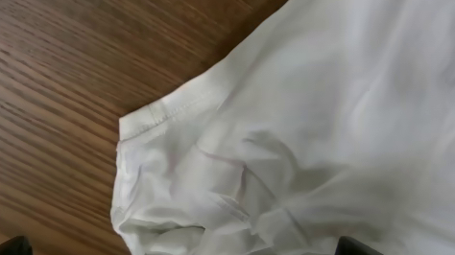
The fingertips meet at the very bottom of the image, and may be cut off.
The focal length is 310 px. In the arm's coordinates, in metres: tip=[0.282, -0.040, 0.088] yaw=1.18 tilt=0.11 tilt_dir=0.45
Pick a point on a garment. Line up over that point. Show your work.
Garment: at (318, 144)
Going straight down, the gripper lands at: (171, 112)
Gap right in the image ≈ 0.090 m
Gap up in the image ≈ -0.019 m
Image right, in the arm's axes = (cos(yaw), sin(yaw)) = (cos(1.18), sin(1.18)) = (0.381, 0.925)
Image up, in the arm's axes = (-sin(yaw), cos(yaw)) = (-0.925, 0.381)
Move = gap right × image right + gap up × image up = 0.090 × (0.381, 0.925) + (-0.019) × (-0.925, 0.381) = (0.052, 0.076) m
New position = tip + move = (0.282, -0.040) + (0.052, 0.076) = (0.334, 0.036) m
Length of the move = √(0.052² + 0.076²) = 0.092 m
Lined up to begin with (within 0.02 m)? 0.092 ≥ 0.02, so no
